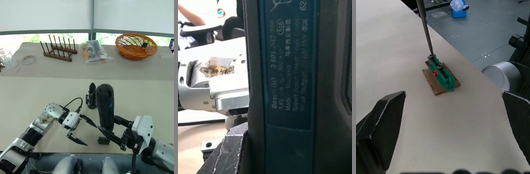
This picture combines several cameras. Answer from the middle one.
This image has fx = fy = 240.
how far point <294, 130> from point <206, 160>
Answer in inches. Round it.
roughly 1 inch

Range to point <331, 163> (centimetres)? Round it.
roughly 7 centimetres

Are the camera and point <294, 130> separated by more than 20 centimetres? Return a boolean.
false

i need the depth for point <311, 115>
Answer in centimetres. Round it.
roughly 6 centimetres

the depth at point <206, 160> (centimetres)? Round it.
roughly 7 centimetres

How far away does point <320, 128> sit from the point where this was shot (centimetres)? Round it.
roughly 6 centimetres

